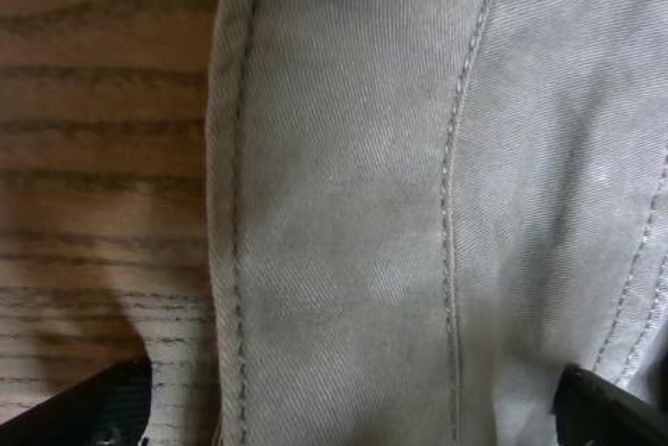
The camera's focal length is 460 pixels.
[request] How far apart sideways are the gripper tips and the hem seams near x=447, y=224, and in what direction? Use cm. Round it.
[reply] right by 2 cm
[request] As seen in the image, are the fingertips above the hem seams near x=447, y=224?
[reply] no
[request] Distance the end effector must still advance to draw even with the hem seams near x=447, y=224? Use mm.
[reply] roughly 11 mm
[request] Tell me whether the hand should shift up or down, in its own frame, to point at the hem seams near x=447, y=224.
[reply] up
